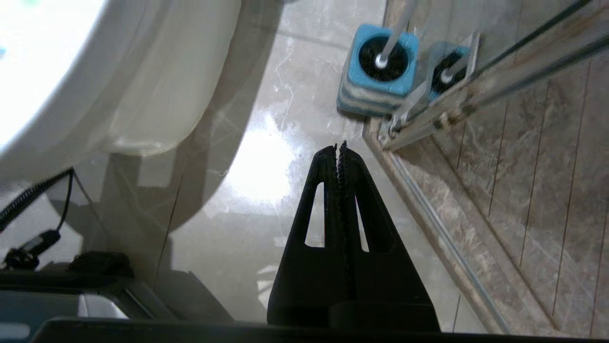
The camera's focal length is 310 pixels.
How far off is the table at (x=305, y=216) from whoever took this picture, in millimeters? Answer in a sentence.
I can't find the table in this picture.
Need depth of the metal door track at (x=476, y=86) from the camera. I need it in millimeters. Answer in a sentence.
The camera is 279 mm from the metal door track at (x=476, y=86).
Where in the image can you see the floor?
(x=266, y=157)
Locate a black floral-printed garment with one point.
I don't see a black floral-printed garment.
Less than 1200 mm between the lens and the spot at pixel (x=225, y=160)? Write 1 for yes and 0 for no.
1
